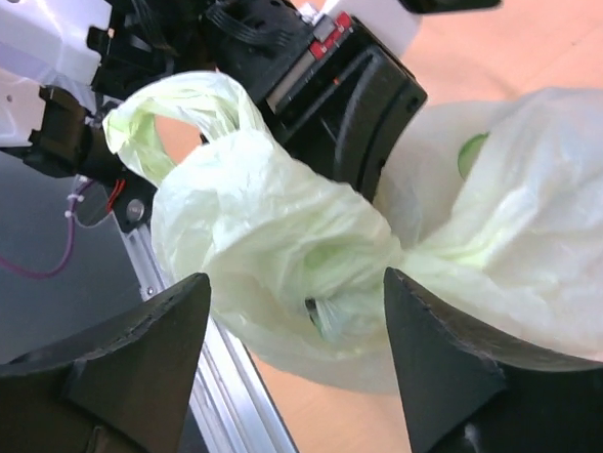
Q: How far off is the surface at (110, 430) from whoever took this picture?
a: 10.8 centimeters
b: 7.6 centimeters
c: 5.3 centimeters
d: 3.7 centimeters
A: b
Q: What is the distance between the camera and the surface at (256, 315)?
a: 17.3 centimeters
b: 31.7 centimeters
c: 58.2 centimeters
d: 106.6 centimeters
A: a
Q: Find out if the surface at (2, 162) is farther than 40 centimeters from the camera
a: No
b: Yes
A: b
